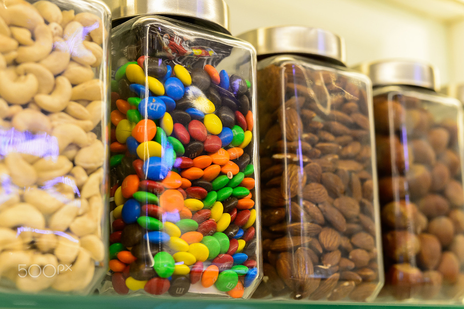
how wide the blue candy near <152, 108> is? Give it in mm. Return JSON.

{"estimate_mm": 14}

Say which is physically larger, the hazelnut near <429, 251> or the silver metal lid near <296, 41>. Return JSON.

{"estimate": "silver metal lid"}

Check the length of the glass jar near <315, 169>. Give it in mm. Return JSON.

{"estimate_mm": 165}

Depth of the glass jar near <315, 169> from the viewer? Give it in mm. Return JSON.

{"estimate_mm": 398}

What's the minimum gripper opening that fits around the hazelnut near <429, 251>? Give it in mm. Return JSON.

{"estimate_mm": 14}

